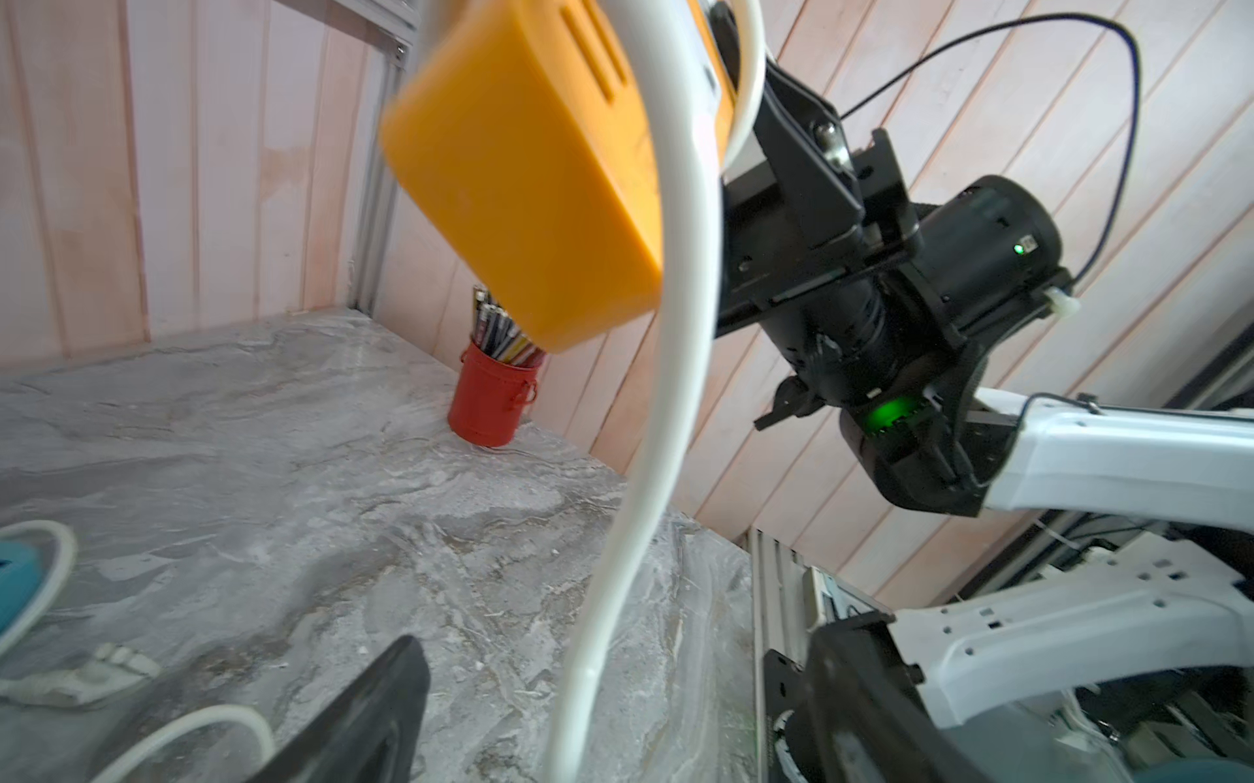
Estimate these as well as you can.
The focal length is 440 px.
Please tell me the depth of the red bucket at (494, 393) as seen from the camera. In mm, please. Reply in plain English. From the look of it, the red bucket at (494, 393) is 525 mm from the camera.
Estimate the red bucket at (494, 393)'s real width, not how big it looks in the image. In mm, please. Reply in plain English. The real width of the red bucket at (494, 393) is roughly 82 mm.
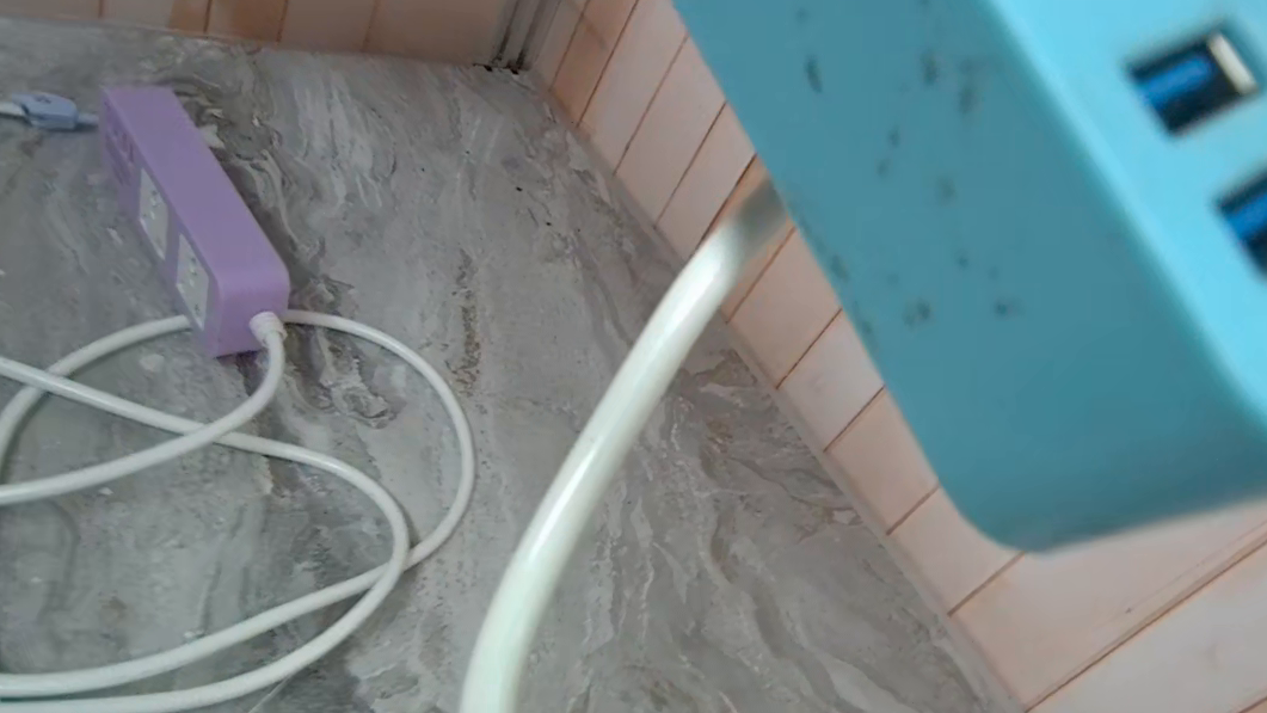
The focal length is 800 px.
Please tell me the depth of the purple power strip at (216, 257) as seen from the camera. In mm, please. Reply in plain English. From the look of it, the purple power strip at (216, 257) is 382 mm from the camera.
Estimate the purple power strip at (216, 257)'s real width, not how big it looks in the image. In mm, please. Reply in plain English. The real width of the purple power strip at (216, 257) is roughly 50 mm.
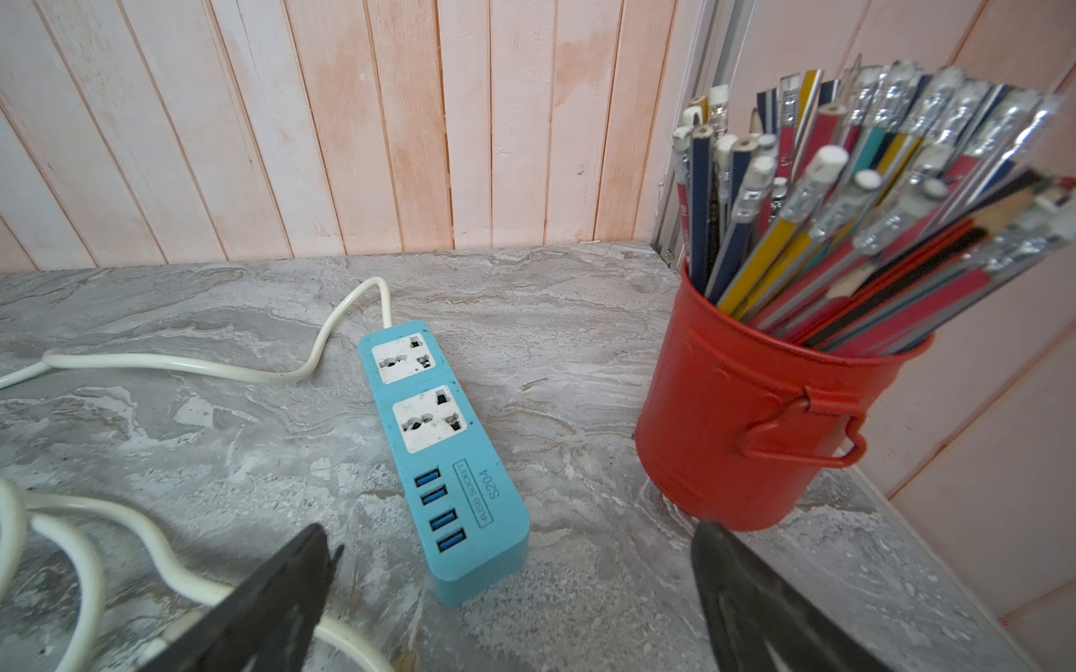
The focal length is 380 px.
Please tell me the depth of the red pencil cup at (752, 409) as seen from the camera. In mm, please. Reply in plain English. From the look of it, the red pencil cup at (752, 409) is 161 mm from the camera.
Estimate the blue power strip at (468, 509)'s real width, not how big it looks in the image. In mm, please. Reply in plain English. The real width of the blue power strip at (468, 509) is roughly 49 mm.
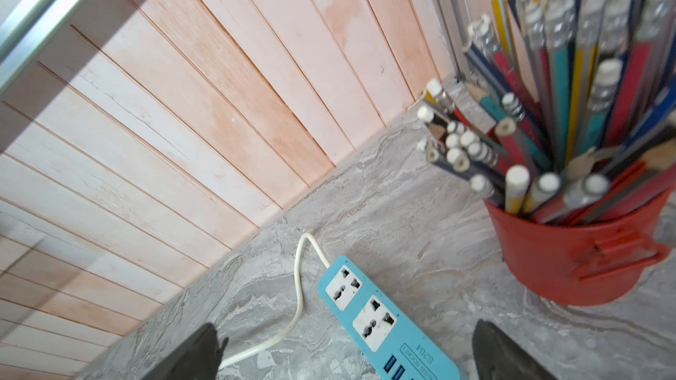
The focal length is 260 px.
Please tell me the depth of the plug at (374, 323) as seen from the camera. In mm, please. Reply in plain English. From the look of it, the plug at (374, 323) is 252 mm from the camera.
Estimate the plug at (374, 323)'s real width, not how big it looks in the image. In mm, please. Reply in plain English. The real width of the plug at (374, 323) is roughly 33 mm.
